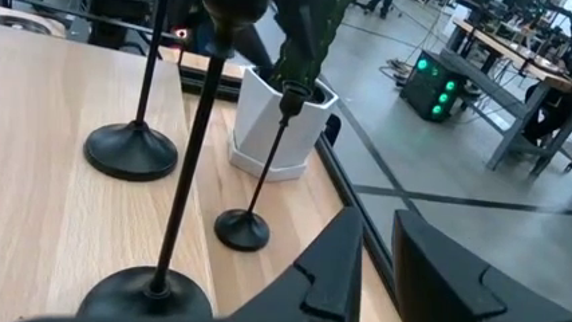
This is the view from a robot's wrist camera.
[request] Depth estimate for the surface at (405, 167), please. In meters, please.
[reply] 2.82 m.
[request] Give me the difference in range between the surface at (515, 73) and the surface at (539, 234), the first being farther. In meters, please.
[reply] 0.74 m.
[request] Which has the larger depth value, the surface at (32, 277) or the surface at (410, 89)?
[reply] The surface at (410, 89).
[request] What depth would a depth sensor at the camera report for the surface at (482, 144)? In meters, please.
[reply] 3.54 m.
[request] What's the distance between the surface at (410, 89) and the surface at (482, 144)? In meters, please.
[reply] 0.80 m.
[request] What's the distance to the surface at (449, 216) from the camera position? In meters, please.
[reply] 2.47 m.
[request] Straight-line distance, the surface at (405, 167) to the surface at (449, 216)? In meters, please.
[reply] 0.48 m.
